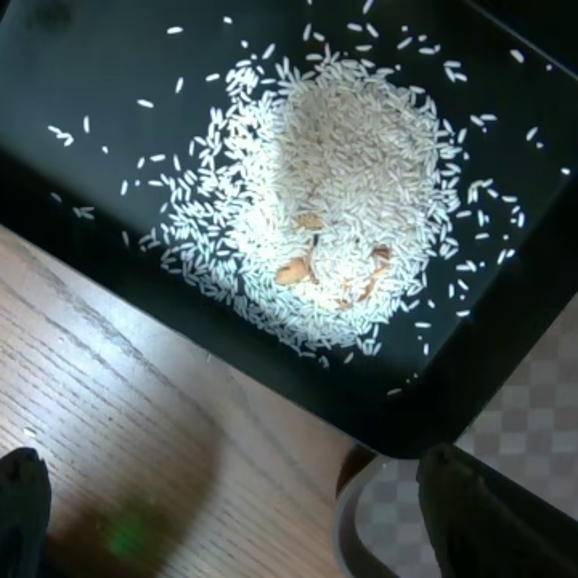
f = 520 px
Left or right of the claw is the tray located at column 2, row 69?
left
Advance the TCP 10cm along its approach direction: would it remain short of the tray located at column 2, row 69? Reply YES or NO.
YES
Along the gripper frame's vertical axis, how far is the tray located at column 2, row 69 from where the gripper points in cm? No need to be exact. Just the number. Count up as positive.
6
